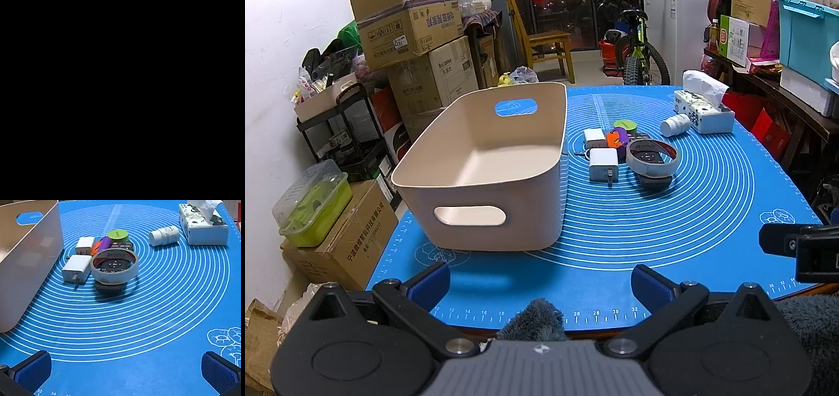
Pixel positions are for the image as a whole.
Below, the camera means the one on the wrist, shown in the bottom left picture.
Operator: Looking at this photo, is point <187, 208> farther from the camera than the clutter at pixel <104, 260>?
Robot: Yes.
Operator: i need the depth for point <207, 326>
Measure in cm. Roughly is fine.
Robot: The z-distance from the camera to point <207, 326> is 34 cm.
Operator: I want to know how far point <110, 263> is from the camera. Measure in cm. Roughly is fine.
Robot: Looking through the camera, point <110, 263> is about 44 cm away.
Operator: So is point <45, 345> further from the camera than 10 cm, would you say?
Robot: Yes.
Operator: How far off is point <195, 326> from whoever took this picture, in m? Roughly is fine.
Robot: Point <195, 326> appears at a camera distance of 0.34 m.
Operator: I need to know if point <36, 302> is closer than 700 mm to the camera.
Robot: Yes.
